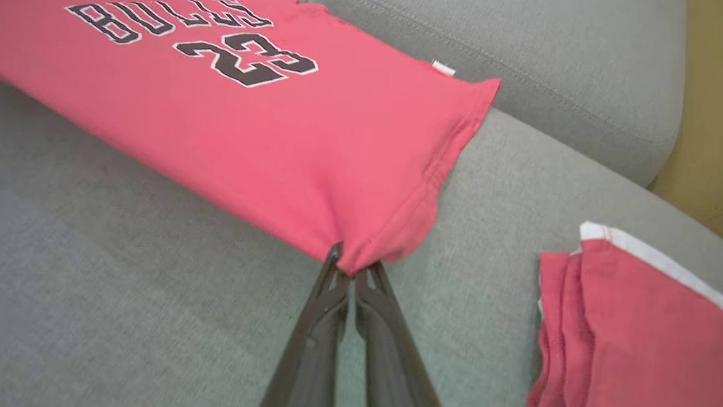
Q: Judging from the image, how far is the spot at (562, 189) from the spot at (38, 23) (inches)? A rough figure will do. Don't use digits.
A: sixteen inches
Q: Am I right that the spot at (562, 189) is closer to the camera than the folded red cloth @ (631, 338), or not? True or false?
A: false
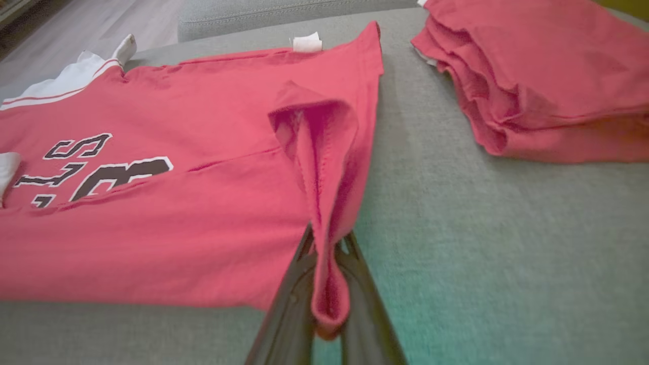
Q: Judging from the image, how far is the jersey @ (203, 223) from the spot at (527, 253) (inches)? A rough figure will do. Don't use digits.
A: seven inches
